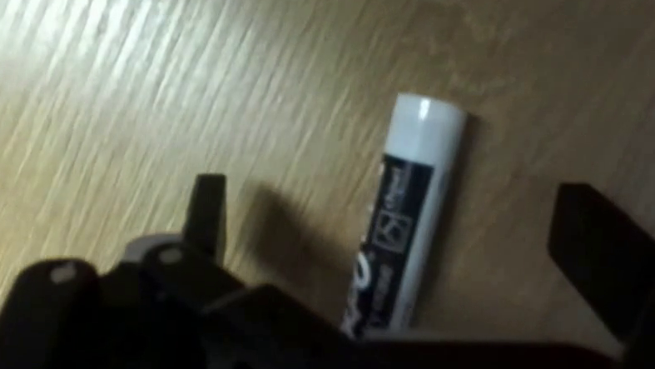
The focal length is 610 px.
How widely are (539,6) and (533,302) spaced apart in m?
0.083

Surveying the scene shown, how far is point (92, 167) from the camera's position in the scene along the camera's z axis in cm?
18.2

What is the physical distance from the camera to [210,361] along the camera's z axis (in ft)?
0.323

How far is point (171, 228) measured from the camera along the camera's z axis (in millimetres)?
183

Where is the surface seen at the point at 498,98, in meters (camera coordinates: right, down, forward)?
(0.047, -0.024, 0.177)

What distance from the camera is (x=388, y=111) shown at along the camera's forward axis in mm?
177

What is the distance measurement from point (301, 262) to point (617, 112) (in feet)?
0.319

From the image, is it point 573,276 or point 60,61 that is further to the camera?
point 60,61

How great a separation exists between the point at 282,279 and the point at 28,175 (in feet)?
0.280

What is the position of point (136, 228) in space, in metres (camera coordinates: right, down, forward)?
(-0.058, 0.014, 0.183)

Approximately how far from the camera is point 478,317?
0.183 metres

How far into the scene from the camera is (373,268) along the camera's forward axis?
17.6 cm

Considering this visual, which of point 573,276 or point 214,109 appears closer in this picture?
point 573,276

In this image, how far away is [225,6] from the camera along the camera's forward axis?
6.90 inches

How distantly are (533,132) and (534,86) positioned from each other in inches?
0.50

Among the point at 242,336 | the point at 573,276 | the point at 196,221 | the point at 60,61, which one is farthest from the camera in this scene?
the point at 60,61

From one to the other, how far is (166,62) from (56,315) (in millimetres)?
101

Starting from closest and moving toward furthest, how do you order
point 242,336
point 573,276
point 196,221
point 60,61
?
point 242,336 → point 196,221 → point 573,276 → point 60,61

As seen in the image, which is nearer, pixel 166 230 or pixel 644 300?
pixel 644 300

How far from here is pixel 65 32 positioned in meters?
0.177

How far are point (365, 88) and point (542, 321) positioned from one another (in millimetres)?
83

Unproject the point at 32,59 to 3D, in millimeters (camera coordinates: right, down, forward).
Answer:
(-91, -38, 178)

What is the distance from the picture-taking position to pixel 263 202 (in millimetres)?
181
